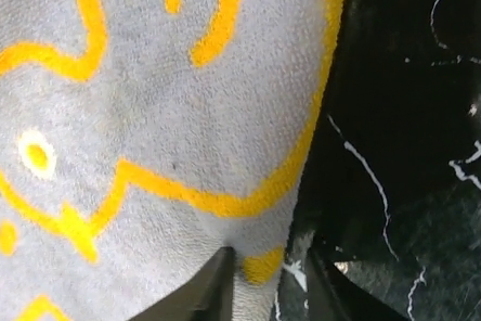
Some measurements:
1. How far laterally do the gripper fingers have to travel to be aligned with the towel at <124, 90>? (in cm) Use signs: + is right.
-4.8
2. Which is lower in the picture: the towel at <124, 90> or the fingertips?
The fingertips.
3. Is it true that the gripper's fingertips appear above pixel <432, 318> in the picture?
Yes.
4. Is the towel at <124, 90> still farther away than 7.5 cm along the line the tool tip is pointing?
No.
